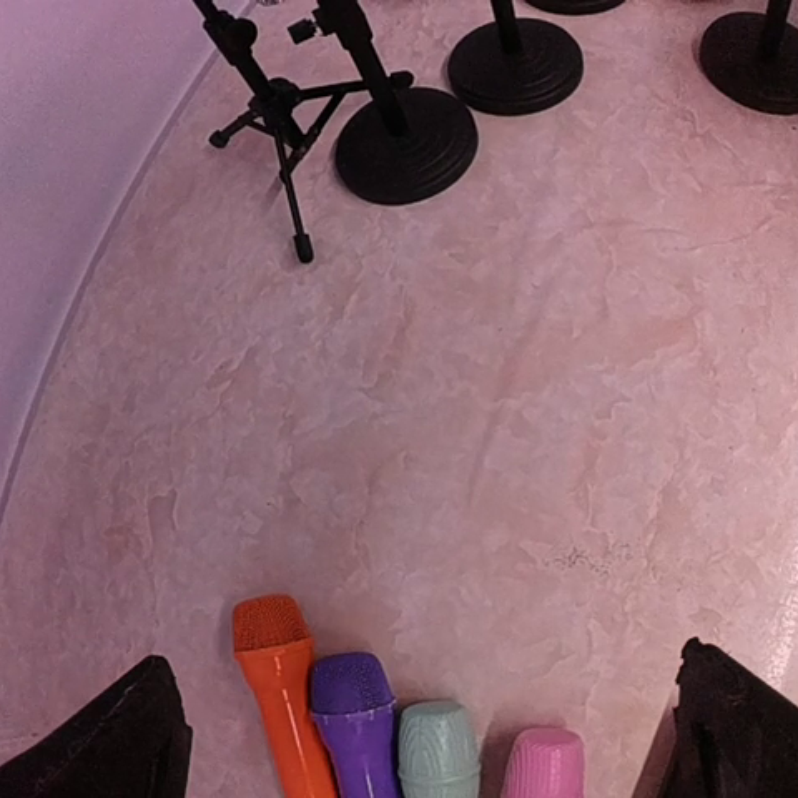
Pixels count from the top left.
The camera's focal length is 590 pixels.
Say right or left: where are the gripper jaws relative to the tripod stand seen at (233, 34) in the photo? right
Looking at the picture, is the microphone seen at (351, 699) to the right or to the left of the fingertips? left
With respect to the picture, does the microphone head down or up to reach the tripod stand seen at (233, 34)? up
